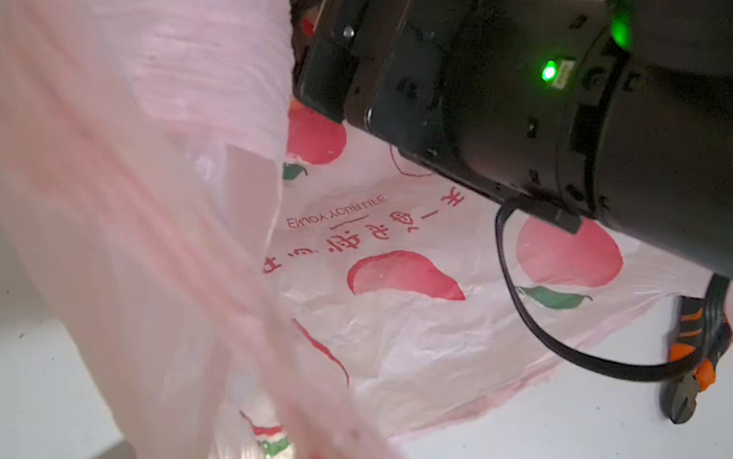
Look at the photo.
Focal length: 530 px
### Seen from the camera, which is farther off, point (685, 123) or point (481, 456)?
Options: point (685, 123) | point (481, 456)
point (481, 456)

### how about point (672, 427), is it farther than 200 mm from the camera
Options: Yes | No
Yes

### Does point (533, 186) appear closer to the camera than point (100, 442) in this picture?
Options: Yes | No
Yes

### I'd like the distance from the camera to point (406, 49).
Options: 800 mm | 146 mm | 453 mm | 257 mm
146 mm

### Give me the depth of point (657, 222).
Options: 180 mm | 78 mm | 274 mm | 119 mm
119 mm

